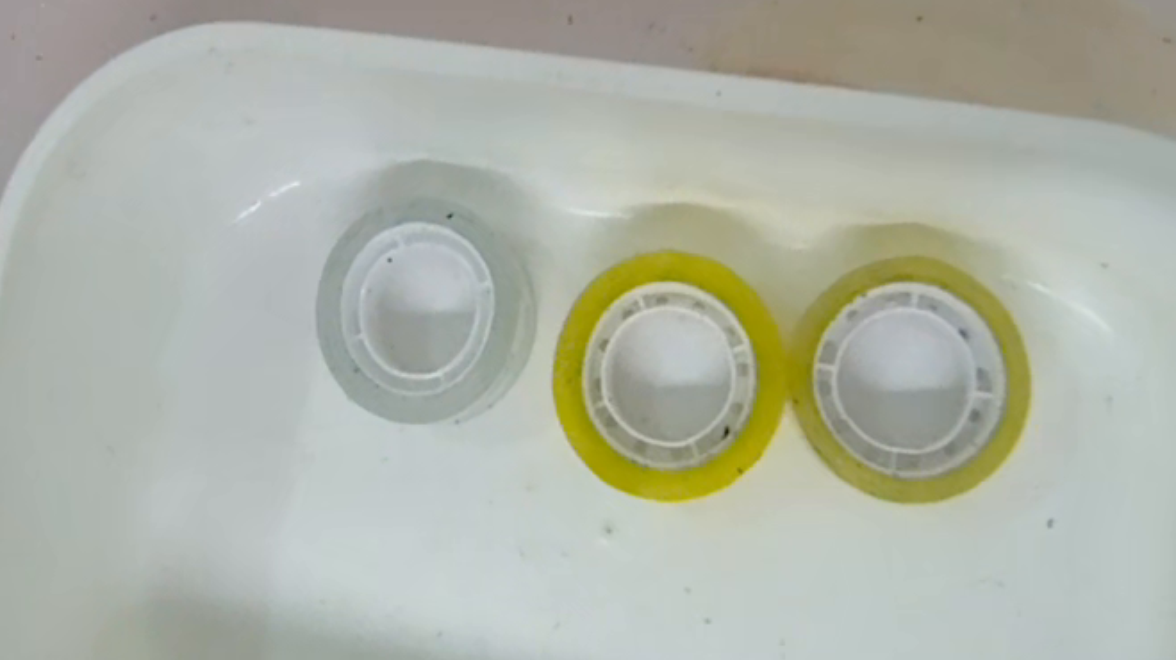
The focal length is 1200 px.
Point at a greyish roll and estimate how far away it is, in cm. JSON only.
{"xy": [341, 338], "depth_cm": 28.3}
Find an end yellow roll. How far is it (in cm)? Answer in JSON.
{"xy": [1007, 377], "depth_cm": 24.4}
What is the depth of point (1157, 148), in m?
0.194
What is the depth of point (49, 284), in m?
0.264
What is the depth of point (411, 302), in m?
0.285
